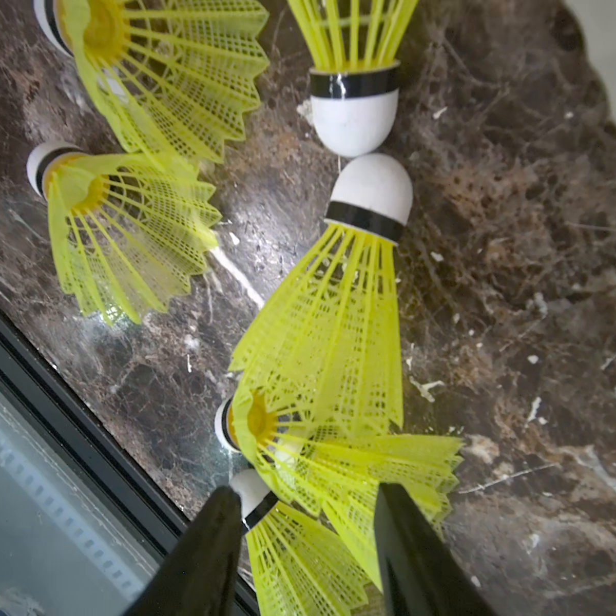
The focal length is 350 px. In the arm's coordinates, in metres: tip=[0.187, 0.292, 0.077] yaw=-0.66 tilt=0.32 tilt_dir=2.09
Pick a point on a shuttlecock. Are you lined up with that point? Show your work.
Shuttlecock: at (130, 214)
Spot straight below the gripper: (354, 375)
Gap right in the picture ≈ -0.109 m
Gap up in the picture ≈ 0.062 m
Picture right, in the arm's axes = (cos(yaw), sin(yaw)) = (cos(-0.66), sin(-0.66)) = (0.790, -0.613)
Picture up, in the arm's axes = (-sin(yaw), cos(yaw)) = (0.613, 0.790)
Move = gap right × picture right + gap up × picture up = -0.109 × (0.790, -0.613) + 0.062 × (0.613, 0.790) = (-0.048, 0.116) m
New position = tip + move = (0.187, 0.292) + (-0.048, 0.116) = (0.139, 0.408) m
Length of the move = √((-0.048)² + 0.116²) = 0.126 m
Lined up (within 0.02 m)? 0.126 ≥ 0.02, so no
